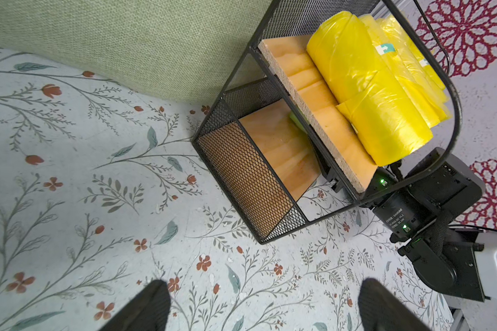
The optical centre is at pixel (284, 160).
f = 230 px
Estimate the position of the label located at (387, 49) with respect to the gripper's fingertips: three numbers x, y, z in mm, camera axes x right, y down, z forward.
(123, -160, 145)
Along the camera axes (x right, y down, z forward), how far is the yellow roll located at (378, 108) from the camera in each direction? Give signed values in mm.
(93, -43, 196)
